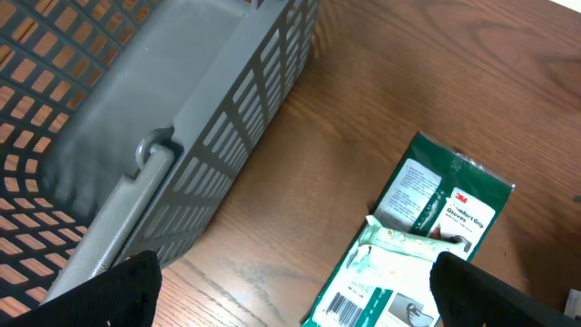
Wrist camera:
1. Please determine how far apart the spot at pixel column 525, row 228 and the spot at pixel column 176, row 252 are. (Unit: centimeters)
Looks like 42.8 centimetres.
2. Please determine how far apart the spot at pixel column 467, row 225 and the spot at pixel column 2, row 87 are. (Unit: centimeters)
Looks like 57.7 centimetres.
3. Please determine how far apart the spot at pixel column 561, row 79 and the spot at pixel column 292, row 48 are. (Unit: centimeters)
Looks like 41.6 centimetres.
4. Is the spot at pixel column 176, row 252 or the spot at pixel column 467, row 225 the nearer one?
The spot at pixel column 176, row 252 is closer to the camera.
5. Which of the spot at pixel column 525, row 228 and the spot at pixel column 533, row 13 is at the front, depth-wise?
The spot at pixel column 525, row 228 is in front.
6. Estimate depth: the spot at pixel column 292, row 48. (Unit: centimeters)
I'd say 27.4 centimetres.
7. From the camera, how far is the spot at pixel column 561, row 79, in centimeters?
I'd estimate 42.2 centimetres.
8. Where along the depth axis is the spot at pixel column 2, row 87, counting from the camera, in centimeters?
It's roughly 33.2 centimetres from the lens.
